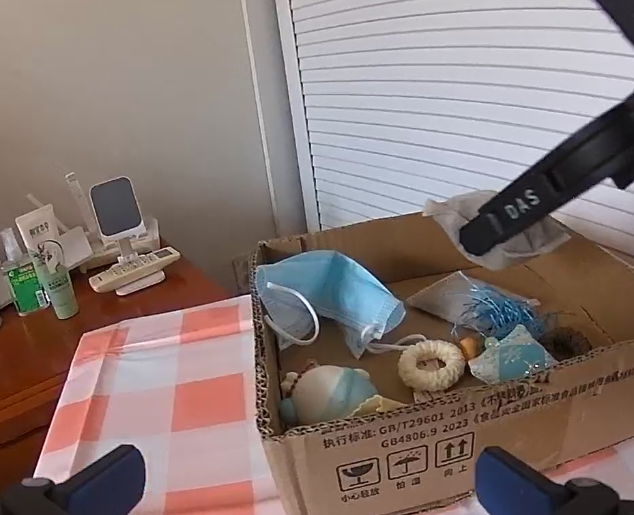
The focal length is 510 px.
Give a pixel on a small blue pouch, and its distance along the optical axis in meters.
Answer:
[510, 359], 0.296 meters

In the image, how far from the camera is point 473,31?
1.979 feet

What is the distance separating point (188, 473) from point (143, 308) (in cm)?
38.4

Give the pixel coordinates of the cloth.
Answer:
(459,209)

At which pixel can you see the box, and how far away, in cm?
[454, 451], 23.1 cm

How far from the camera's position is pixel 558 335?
324 millimetres

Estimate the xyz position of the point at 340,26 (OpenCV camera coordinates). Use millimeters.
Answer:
(42, -407, 826)

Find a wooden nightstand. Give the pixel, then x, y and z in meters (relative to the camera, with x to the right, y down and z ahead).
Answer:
(44, 342), at (-0.357, 0.102, 0.591)

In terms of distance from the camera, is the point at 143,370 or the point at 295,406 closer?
the point at 295,406

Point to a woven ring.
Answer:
(431, 361)

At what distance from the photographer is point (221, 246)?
1.08 metres

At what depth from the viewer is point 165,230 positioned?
997 millimetres

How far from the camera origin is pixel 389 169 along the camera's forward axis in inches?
33.55

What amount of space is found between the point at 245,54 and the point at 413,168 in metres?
0.44

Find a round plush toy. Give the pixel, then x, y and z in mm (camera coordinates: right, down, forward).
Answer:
[331,389], at (8, 69, 263)

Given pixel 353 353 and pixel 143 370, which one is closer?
pixel 353 353

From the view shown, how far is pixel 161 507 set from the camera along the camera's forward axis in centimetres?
27.0

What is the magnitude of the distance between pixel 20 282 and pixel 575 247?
2.276 feet

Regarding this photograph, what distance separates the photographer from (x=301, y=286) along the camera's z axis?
14.21 inches

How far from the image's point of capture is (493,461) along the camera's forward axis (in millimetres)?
117

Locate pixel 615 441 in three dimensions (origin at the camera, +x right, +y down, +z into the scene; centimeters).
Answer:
(18.3, 10.5, 25.5)

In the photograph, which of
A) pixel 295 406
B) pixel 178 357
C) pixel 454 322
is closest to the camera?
pixel 295 406

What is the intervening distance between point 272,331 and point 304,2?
2.489 ft
